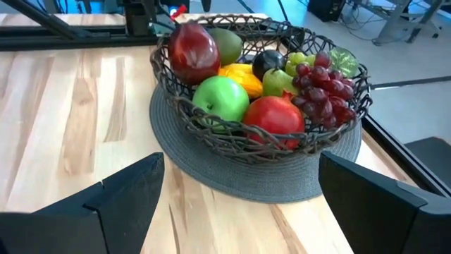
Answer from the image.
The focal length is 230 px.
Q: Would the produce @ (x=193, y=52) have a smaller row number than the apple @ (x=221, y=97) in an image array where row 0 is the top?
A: yes
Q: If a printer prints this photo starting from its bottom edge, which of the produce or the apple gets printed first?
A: the apple
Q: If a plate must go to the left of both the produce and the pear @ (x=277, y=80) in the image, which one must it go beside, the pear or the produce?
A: the produce
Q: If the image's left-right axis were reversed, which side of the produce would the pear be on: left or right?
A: left
